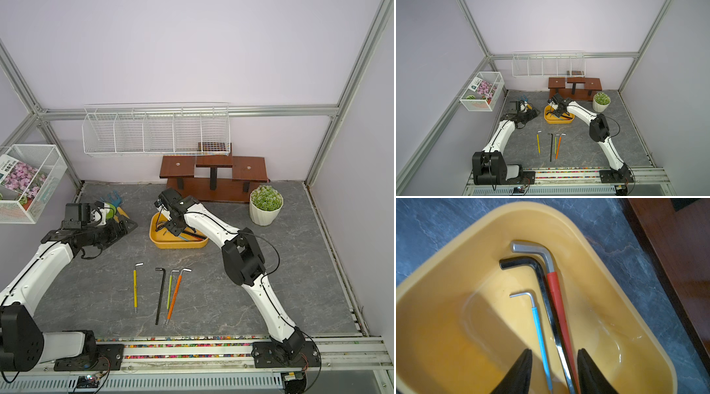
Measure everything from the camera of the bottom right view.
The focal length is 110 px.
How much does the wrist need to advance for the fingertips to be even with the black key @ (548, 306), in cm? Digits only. 5.4
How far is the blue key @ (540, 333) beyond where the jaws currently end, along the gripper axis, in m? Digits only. 0.045
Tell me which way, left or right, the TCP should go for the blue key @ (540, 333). left
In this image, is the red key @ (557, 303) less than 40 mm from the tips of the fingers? no
